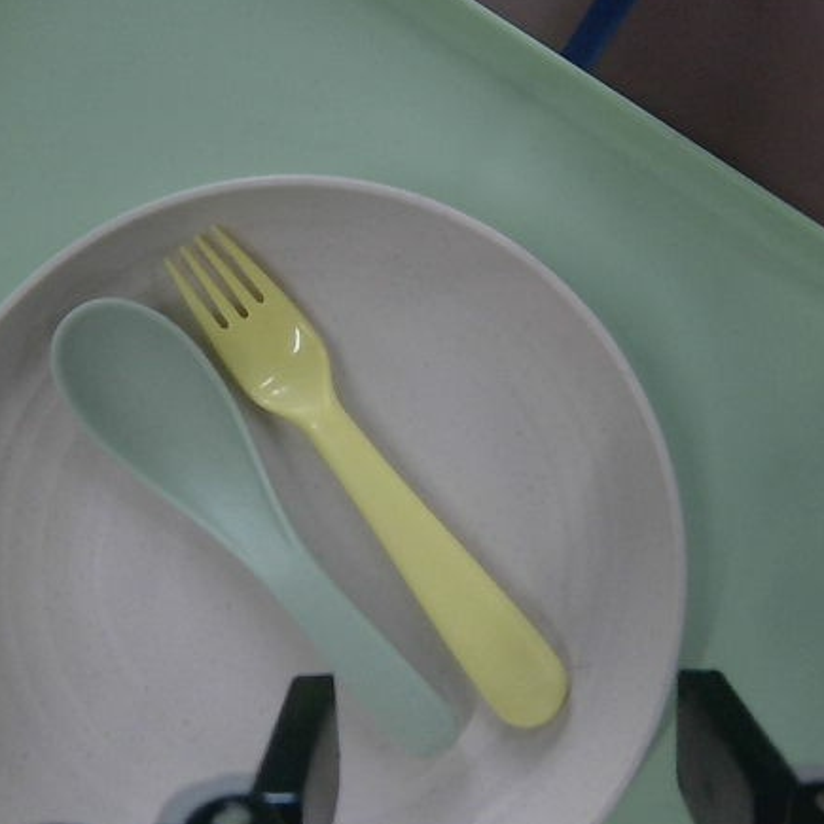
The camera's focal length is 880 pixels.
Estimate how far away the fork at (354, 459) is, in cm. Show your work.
Physical span: about 16.0 cm
Edges: (192, 244), (548, 718)
Apparent span = sqrt((548 - 192)^2 + (718 - 244)^2) = 593 px
Depth = focal length * physical span / apparent span = 880 * 16.0 / 593 = 23.7 cm
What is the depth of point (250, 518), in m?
0.245
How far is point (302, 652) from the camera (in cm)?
24.3
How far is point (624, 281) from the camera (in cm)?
25.6
